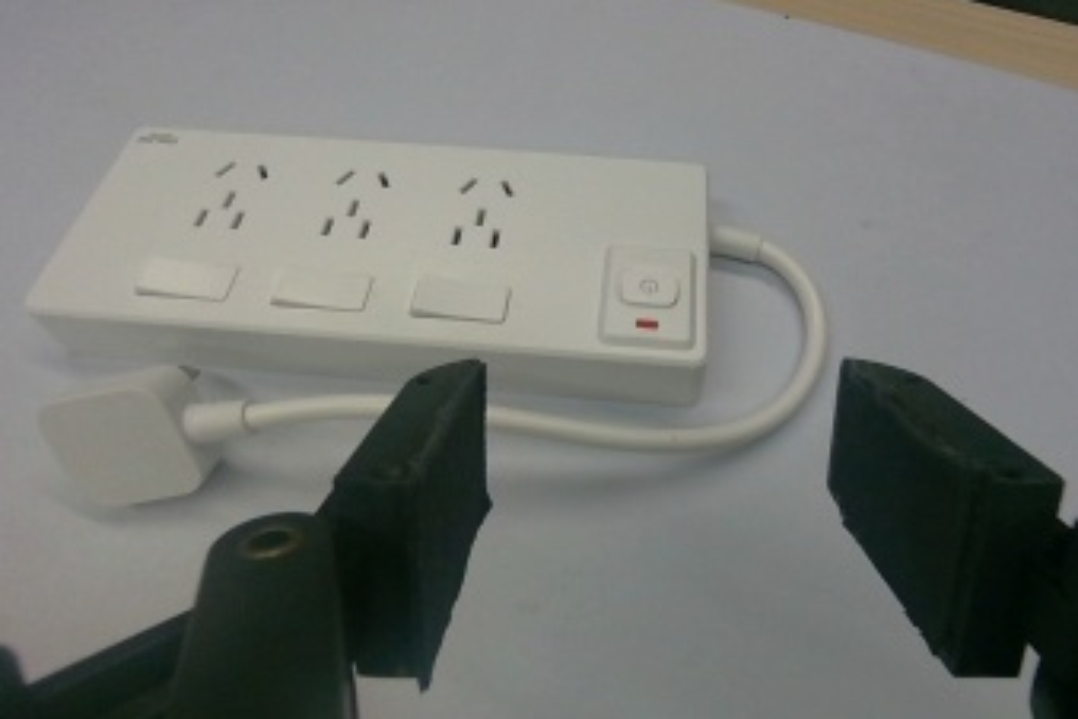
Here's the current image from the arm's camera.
1. Moving the power strip at pixel <360, 259> toward the plug at pixel <128, 456>: is that a move to the left or to the right in this view?
Left.
2. Down or up: in the picture, where is the plug at pixel <128, 456> compared with the power strip at pixel <360, 259>?
Down.
